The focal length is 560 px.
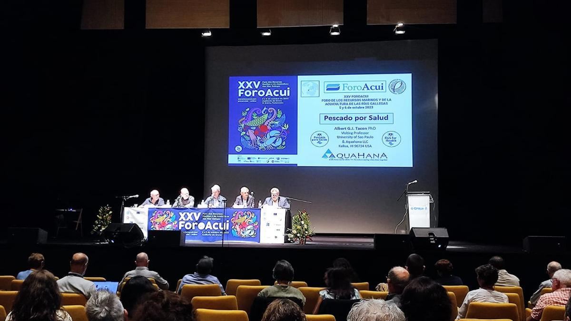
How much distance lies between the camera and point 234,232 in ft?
27.5

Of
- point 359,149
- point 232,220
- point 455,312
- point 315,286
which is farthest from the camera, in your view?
point 359,149

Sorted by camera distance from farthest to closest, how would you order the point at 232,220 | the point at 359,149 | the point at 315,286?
the point at 359,149 → the point at 232,220 → the point at 315,286

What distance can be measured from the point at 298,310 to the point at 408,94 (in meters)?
8.26

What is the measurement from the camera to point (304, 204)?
10.3 meters

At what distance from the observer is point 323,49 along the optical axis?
10.4 meters

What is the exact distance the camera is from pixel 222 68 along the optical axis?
10.7 meters

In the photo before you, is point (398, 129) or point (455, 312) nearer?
point (455, 312)

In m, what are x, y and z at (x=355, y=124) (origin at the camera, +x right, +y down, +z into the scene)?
(1.23, -0.63, 9.95)

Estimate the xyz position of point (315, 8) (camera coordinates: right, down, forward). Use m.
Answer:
(0.47, -2.42, 8.97)

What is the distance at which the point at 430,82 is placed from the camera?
10.1 m

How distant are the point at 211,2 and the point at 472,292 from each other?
6.65 metres

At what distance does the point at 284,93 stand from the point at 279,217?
282 centimetres

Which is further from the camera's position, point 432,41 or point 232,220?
point 432,41

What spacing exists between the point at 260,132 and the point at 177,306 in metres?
8.57

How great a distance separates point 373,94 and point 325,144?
1235mm

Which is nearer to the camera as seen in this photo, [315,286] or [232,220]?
[315,286]

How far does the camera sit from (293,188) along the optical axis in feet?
34.0

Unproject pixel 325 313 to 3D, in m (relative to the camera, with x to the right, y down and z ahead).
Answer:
(0.26, 1.02, 3.76)

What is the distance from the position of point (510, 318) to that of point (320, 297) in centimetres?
124

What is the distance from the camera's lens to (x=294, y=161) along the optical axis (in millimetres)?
10234

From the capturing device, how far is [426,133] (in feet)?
33.0

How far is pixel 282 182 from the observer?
34.1 ft
